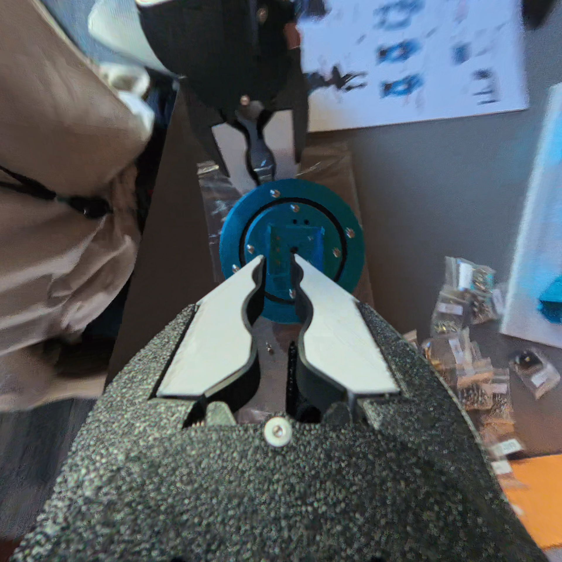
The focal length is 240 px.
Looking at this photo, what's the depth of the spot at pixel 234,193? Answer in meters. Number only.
0.266
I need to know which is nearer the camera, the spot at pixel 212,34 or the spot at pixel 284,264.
spot at pixel 212,34
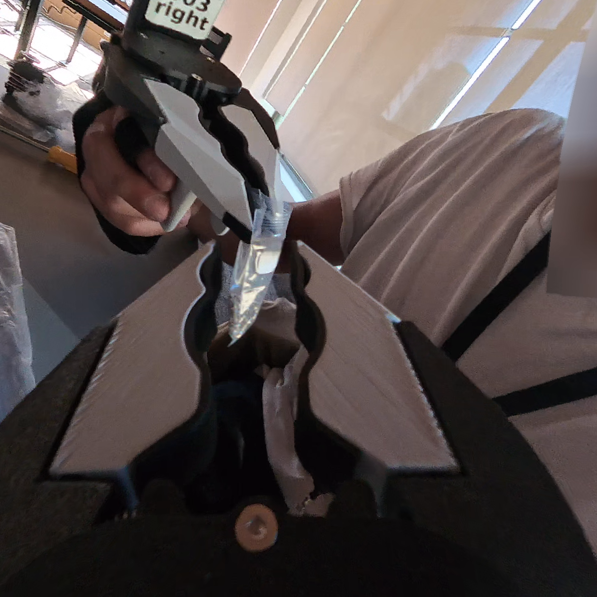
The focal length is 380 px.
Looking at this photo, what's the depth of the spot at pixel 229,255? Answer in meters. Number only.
0.373
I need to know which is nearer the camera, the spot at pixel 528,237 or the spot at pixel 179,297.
spot at pixel 179,297
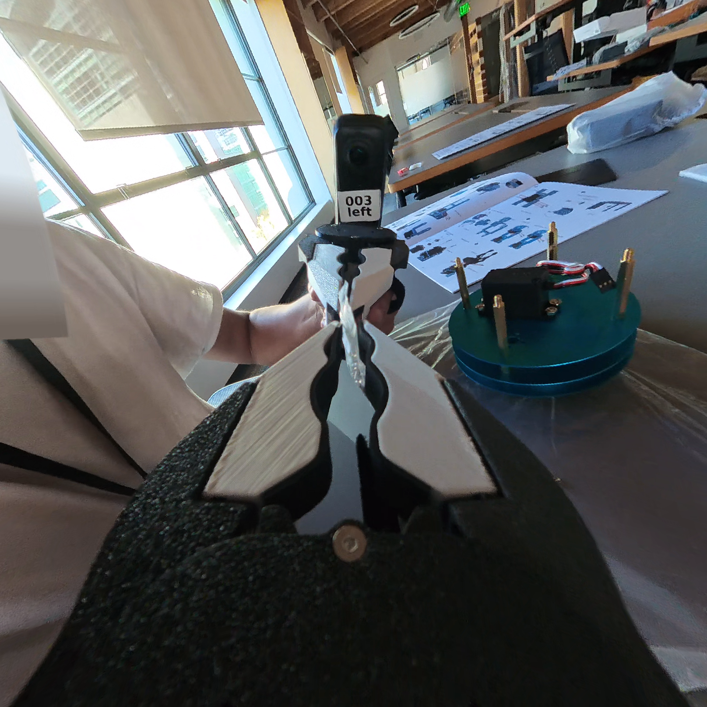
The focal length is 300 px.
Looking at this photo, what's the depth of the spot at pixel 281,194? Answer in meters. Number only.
3.907
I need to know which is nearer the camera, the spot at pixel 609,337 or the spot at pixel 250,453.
spot at pixel 250,453
